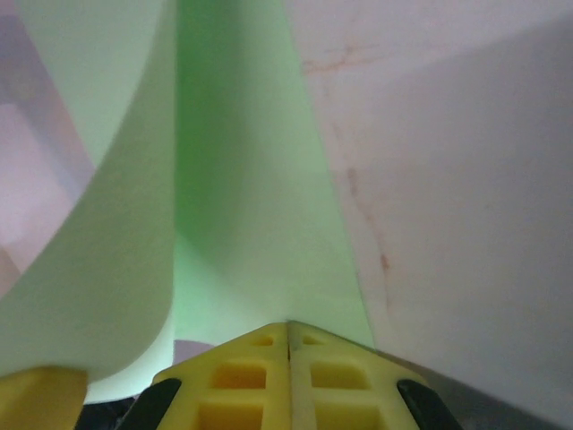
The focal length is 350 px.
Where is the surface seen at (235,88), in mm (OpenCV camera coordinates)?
(-10, -24, 67)

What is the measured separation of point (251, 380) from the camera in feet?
0.238

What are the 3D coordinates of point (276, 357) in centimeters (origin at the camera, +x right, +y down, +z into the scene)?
(-0.2, 2.9, 7.1)

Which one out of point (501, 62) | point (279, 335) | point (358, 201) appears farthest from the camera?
point (279, 335)

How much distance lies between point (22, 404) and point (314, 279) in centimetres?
6.0

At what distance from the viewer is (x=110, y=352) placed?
0.281ft

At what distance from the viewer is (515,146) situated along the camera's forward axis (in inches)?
1.63

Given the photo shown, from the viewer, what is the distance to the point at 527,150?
0.041 meters

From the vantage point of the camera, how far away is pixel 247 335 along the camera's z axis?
0.082 metres

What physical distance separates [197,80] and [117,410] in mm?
433

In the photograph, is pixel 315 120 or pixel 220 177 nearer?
pixel 315 120

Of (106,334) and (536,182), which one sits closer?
(536,182)

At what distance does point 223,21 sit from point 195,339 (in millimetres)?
125

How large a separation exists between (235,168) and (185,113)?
0.71 inches

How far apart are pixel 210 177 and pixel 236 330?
0.056 metres

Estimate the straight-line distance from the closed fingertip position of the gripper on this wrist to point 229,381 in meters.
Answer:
0.025

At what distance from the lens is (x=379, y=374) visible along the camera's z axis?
0.066 m

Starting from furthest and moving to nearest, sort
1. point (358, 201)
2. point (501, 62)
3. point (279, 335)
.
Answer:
point (279, 335) → point (358, 201) → point (501, 62)

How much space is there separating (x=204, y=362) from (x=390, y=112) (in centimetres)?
5.7

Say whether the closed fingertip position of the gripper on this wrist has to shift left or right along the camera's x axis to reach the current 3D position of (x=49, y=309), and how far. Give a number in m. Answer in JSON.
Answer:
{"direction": "left", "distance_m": 0.048}

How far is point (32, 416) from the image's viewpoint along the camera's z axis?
6.7cm

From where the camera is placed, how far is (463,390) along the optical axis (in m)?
0.064

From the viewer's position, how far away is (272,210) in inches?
3.02

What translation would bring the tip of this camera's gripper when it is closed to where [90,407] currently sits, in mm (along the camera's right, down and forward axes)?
(-220, 183, 299)

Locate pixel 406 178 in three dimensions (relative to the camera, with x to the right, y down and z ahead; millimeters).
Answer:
(18, -5, 52)

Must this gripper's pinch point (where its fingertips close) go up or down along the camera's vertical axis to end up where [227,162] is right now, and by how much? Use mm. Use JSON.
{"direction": "up", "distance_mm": 45}

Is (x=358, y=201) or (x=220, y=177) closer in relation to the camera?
(x=358, y=201)
